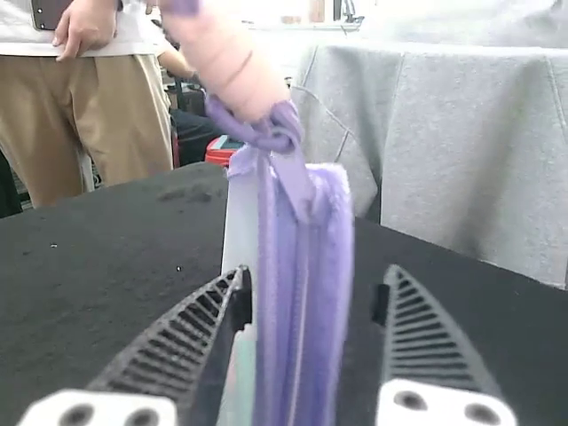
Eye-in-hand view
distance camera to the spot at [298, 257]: 6.2 inches
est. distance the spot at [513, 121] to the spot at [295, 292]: 20.8 inches
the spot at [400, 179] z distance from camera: 26.1 inches
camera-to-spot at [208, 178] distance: 30.2 inches
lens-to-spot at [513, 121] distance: 21.7 inches
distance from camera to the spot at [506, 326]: 15.1 inches
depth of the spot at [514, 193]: 22.5 inches
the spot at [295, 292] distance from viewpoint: 6.3 inches
